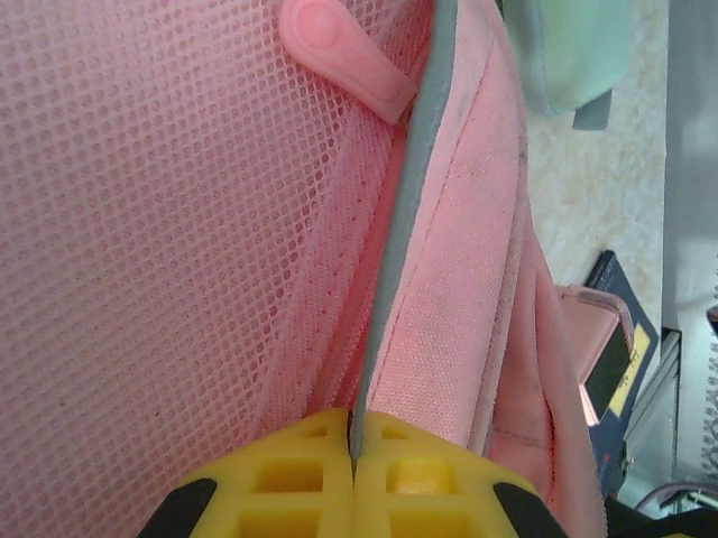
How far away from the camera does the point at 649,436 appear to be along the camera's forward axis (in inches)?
26.37

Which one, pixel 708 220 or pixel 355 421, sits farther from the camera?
pixel 708 220

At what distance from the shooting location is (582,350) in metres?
0.237

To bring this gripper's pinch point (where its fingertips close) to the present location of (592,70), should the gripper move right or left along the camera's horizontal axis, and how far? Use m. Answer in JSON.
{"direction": "right", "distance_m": 0.142}

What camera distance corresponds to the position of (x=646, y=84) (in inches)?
16.32

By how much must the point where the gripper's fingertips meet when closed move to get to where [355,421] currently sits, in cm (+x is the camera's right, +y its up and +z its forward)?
(0.0, 0.7, -1.5)

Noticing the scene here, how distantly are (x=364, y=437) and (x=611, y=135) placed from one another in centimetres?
41.0

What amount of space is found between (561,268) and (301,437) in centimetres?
34.0

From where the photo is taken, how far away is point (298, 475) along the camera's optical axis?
72mm

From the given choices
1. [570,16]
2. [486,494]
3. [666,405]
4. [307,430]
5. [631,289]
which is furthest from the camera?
[666,405]

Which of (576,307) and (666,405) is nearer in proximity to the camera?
(576,307)

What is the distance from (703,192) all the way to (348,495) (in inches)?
25.68

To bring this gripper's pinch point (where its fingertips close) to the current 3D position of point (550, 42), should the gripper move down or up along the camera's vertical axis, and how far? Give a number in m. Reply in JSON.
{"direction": "up", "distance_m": 0.164}

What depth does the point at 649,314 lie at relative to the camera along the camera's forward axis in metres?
0.530

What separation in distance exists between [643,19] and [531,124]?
0.205 meters

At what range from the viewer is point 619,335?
0.247 meters

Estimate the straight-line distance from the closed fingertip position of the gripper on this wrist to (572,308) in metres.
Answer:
0.208

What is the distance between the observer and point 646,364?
0.442 metres

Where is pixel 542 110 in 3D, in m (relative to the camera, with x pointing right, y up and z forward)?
(0.129, 0.110, 0.297)

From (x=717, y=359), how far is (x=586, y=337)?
0.543m

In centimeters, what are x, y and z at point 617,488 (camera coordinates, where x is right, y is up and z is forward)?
(32.3, -26.2, 53.0)

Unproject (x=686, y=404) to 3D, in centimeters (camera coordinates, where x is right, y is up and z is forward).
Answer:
(51.8, -20.3, 67.5)

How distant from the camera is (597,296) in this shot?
25.5 cm

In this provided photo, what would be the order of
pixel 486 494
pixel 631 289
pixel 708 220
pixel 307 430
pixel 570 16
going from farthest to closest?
pixel 708 220 → pixel 631 289 → pixel 570 16 → pixel 307 430 → pixel 486 494

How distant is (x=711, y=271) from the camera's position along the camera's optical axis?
0.566 meters

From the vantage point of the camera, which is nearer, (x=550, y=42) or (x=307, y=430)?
(x=307, y=430)

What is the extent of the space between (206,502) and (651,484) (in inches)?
34.65
